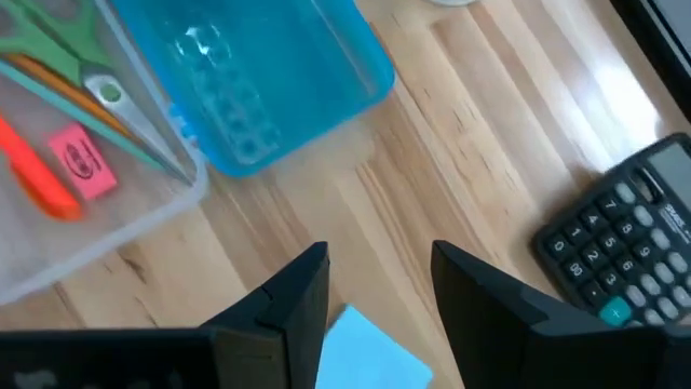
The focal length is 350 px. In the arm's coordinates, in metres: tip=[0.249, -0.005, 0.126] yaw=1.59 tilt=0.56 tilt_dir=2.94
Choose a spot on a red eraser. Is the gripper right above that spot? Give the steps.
Red eraser: pixel (82, 161)
Going straight down, the gripper lands at: (341, 258)
Offset right in the image ≈ -0.164 m
Offset up in the image ≈ 0.058 m
Image right, in the arm's axes = (cos(yaw), sin(yaw)) = (cos(1.59), sin(1.59)) = (-0.019, 1.000)
Image up, in the arm's axes = (-sin(yaw), cos(yaw)) = (-1.000, -0.019)
Move = offset right · image right + offset up · image up = -0.164 · (-0.019, 1.000) + 0.058 · (-1.000, -0.019) = (-0.055, -0.165) m
Target = tip + move = (0.249, -0.005) + (-0.055, -0.165) = (0.194, -0.170) m
Length of the move = √((-0.055)² + (-0.165)²) = 0.174 m
Lined up (within 0.02 m)? 0.174 ≥ 0.02, so no
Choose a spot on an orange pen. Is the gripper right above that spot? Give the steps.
Orange pen: pixel (51, 196)
Going straight down, the gripper lands at: (341, 258)
Offset right in the image ≈ -0.174 m
Offset up in the image ≈ 0.034 m
Image right, in the arm's axes = (cos(yaw), sin(yaw)) = (cos(1.59), sin(1.59)) = (-0.019, 1.000)
Image up, in the arm's axes = (-sin(yaw), cos(yaw)) = (-1.000, -0.019)
Move = offset right · image right + offset up · image up = -0.174 · (-0.019, 1.000) + 0.034 · (-1.000, -0.019) = (-0.031, -0.175) m
Target = tip + move = (0.249, -0.005) + (-0.031, -0.175) = (0.218, -0.180) m
Length of the move = √((-0.031)² + (-0.175)²) = 0.178 m
Lined up (within 0.02 m)? 0.178 ≥ 0.02, so no
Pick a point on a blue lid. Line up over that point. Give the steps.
Blue lid: pixel (272, 66)
Going straight down, the gripper lands at: (341, 258)
Offset right in the image ≈ -0.052 m
Offset up in the image ≈ 0.138 m
Image right, in the arm's axes = (cos(yaw), sin(yaw)) = (cos(1.59), sin(1.59)) = (-0.019, 1.000)
Image up, in the arm's axes = (-sin(yaw), cos(yaw)) = (-1.000, -0.019)
Move = offset right · image right + offset up · image up = -0.052 · (-0.019, 1.000) + 0.138 · (-1.000, -0.019) = (-0.137, -0.055) m
Target = tip + move = (0.249, -0.005) + (-0.137, -0.055) = (0.112, -0.060) m
Length of the move = √((-0.137)² + (-0.055)²) = 0.148 m
Lined up already (within 0.02 m)? 0.148 ≥ 0.02, so no
